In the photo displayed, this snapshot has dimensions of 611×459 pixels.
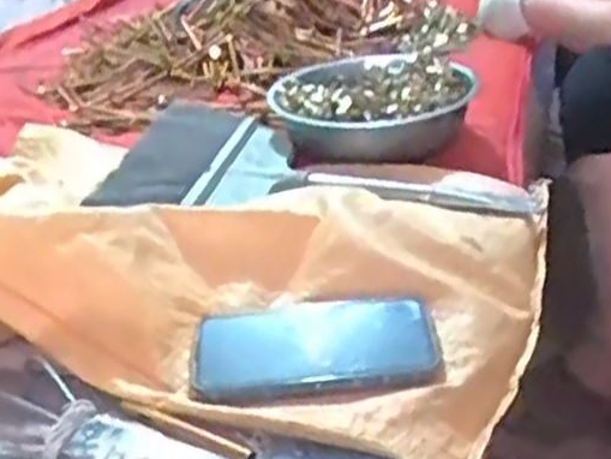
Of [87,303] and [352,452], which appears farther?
[87,303]

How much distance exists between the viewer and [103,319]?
1.894ft

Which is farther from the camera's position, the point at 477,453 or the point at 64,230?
the point at 64,230

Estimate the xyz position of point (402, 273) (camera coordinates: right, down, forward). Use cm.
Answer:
(7.1, 3.2, 62.2)

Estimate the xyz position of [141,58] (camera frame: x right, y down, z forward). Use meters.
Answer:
(-0.220, -0.229, 1.150)

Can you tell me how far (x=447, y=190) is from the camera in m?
0.737

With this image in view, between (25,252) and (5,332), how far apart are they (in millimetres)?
56

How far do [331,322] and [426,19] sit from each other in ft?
2.346

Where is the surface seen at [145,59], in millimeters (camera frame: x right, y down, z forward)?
(-213, -227, 1146)

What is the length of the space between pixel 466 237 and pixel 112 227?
265 millimetres

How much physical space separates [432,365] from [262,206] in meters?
0.197

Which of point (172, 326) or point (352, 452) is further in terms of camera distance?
point (172, 326)

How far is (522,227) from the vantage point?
693 mm

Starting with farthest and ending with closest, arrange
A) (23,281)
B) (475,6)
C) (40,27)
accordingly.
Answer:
(40,27)
(475,6)
(23,281)

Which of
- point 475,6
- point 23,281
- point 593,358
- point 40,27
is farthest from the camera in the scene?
point 40,27

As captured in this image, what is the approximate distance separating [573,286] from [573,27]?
382 millimetres

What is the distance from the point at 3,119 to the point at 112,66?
0.589ft

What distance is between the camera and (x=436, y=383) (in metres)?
0.543

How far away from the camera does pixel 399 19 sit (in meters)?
1.171

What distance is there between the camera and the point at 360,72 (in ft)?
3.033

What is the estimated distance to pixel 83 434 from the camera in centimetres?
46.6

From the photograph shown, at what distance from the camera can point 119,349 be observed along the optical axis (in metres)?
0.575

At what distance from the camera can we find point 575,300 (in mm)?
1059
